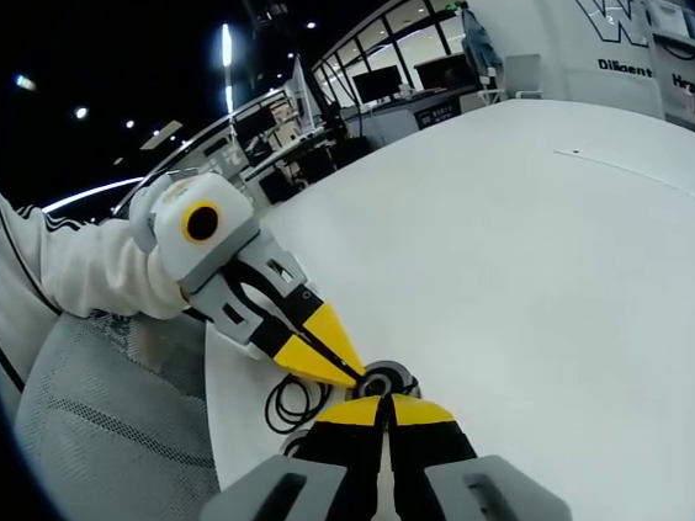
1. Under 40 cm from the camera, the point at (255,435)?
Yes.
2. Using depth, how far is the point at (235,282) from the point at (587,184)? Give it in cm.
Approximately 37.9 cm.
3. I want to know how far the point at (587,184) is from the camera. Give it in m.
Approximately 0.199 m.
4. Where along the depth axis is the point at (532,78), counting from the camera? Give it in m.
Approximately 1.278 m.
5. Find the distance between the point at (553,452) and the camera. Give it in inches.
Approximately 2.7 in.
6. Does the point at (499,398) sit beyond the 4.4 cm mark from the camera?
Yes.
